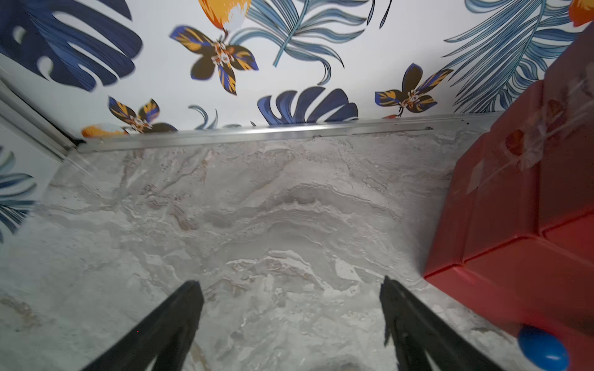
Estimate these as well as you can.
The estimated depth of point (74, 85) from the camera is 0.33 m.
The depth at point (516, 65) is 0.37 m.
From the lens, point (210, 185) is about 0.34 m away.
In this image, the depth of point (343, 151) is roughly 0.37 m.
Point (485, 236) sits 0.18 m from the camera.
distance from point (516, 65) to point (485, 236) is roughly 0.38 m
The distance separating point (210, 185) and point (343, 151) is roughly 0.23 m.
